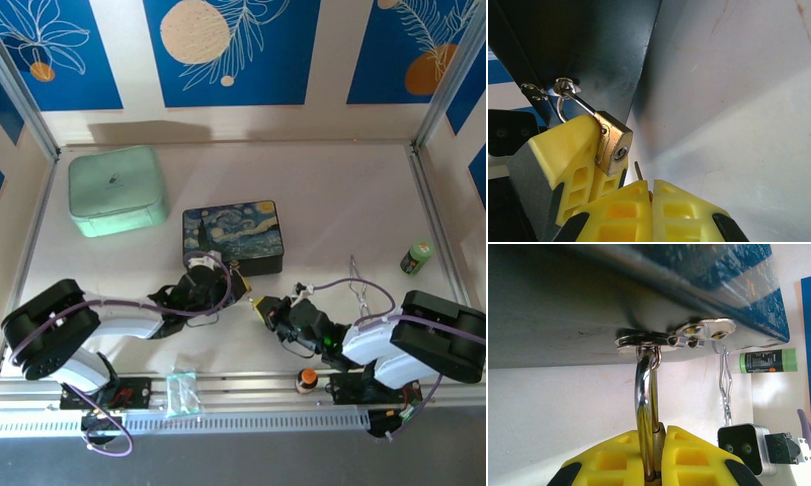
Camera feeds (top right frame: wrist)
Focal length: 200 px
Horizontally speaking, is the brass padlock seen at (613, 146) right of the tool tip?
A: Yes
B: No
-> B: No
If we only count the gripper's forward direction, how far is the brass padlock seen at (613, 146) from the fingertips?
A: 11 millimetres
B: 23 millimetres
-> B: 23 millimetres
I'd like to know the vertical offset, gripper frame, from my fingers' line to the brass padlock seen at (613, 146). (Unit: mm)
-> 10 millimetres up
